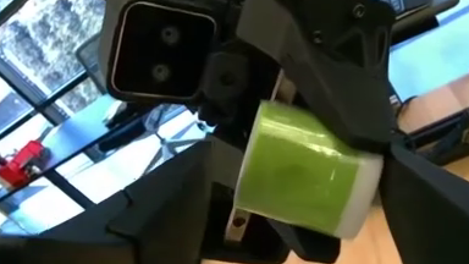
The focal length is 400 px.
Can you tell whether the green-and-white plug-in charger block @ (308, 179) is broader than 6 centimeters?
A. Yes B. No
B

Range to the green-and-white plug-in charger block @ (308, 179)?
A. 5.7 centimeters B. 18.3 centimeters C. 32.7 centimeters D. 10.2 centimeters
D

